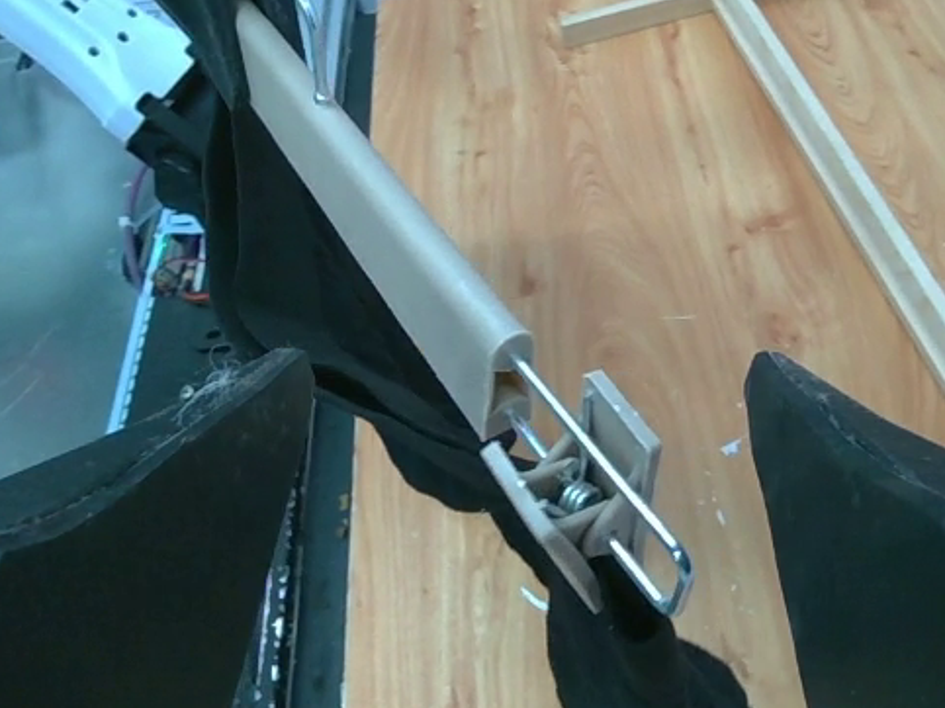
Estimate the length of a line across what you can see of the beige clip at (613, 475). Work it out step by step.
Real size ≈ 2.8 cm
Edge pixels: (535, 535), (658, 441)
Size in pixels = sqrt((658 - 535)^2 + (535 - 441)^2) = 155 px
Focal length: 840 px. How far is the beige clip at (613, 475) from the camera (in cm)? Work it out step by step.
Distance from the camera = focal length * real size / size in pixels = 840 * 2.8 / 155 = 15.2 cm
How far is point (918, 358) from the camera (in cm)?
50.9
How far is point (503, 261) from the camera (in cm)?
58.7
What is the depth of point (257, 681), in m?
0.444
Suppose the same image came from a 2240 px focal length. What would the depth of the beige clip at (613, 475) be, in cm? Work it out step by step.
Distance from the camera = focal length * real size / size in pixels = 2240 * 2.8 / 155 = 40.5 cm
